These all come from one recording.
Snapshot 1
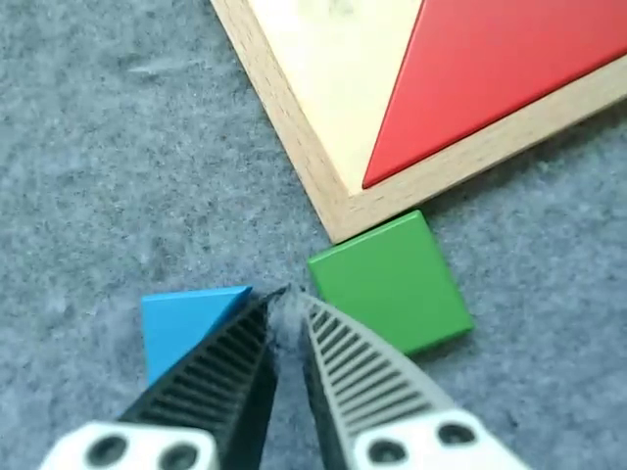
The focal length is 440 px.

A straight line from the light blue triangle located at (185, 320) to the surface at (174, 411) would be 4.8 centimeters long.
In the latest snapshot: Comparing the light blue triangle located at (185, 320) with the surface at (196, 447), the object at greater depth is the light blue triangle located at (185, 320).
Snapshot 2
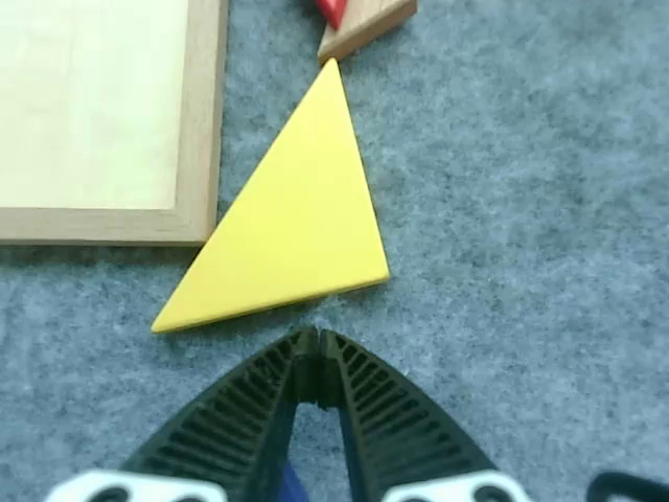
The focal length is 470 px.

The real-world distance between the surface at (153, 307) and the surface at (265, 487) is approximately 7.2 centimeters.
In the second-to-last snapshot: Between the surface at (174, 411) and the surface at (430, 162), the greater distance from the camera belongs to the surface at (430, 162).
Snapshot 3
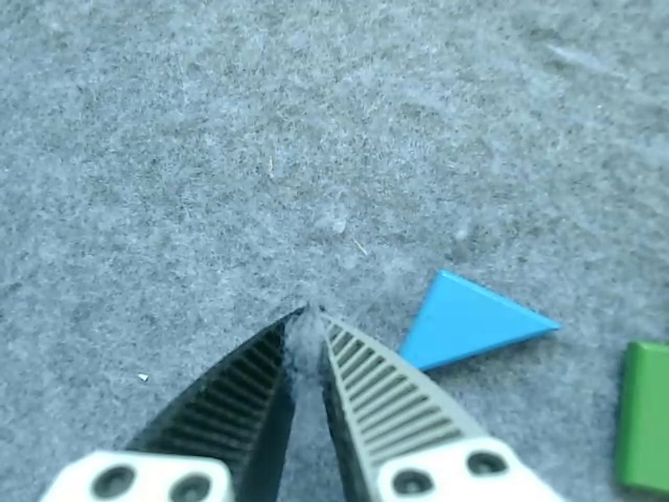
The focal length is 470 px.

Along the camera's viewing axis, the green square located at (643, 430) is 11.4 centimeters out.
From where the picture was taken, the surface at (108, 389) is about 15.3 centimeters away.
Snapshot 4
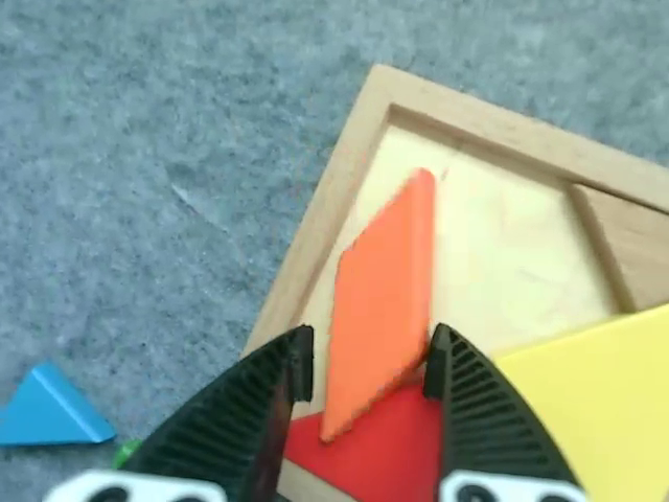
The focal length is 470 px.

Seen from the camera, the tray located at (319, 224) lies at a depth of 13.5 centimeters.
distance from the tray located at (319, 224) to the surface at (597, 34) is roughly 9.2 centimeters
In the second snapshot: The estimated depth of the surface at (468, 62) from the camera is 14.6 centimeters.
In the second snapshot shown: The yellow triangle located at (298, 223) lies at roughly 13.2 centimeters from the camera.
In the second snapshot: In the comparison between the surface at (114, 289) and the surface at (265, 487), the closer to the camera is the surface at (265, 487).
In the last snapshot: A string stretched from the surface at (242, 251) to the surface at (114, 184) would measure 5.2 centimeters.
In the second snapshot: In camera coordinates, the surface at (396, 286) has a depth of 13.7 centimeters.
